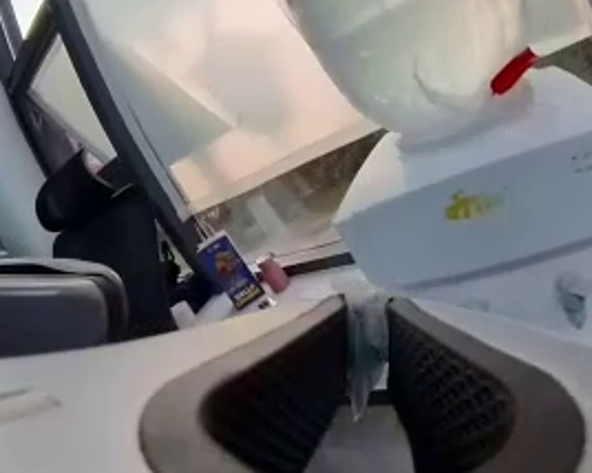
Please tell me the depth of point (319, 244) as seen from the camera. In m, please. About 1.341 m
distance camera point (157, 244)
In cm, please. About 93.2 cm
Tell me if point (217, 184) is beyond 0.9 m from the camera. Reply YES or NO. YES
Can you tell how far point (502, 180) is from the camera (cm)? About 23.7 cm
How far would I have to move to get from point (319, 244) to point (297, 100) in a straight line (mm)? About 589 mm
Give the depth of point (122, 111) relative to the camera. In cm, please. About 130.4 cm
